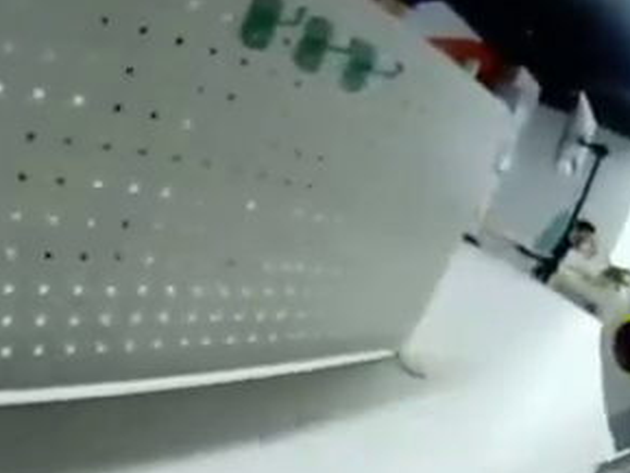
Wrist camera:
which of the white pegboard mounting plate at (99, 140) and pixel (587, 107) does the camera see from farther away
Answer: Pixel (587, 107)
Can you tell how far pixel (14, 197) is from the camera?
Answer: 24.1 centimeters
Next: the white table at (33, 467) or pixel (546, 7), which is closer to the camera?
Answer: The white table at (33, 467)
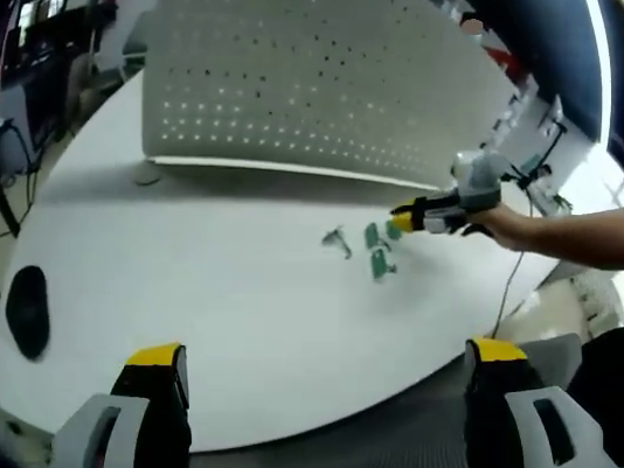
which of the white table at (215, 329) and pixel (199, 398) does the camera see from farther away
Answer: The white table at (215, 329)
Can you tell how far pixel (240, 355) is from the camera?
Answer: 20.8 centimeters
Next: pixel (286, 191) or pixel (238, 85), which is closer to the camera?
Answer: Pixel (238, 85)
